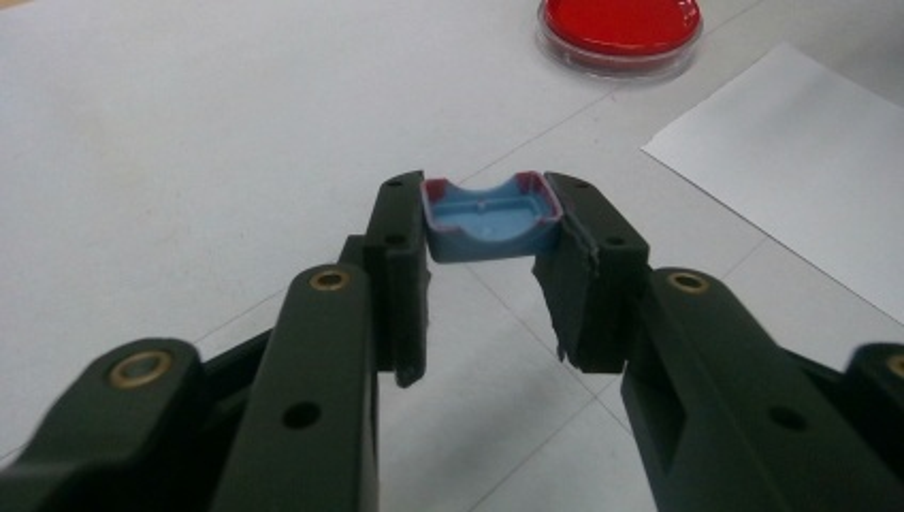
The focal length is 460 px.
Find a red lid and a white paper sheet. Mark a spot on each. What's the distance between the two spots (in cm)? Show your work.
Red lid: pixel (612, 26), depth: about 22.4 cm
White paper sheet: pixel (789, 144), depth: about 19.1 cm
Offset in the image plane: about 9.0 cm
Depth offset = 22.4 - 19.1 = 3.3 cm
Distance = sqrt(offset in the image plane^2 + depth offset^2) = sqrt(9.0^2 + 3.3^2) = 9.6 cm
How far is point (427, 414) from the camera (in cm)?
13.4
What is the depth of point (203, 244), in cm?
17.3
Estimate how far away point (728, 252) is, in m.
0.163
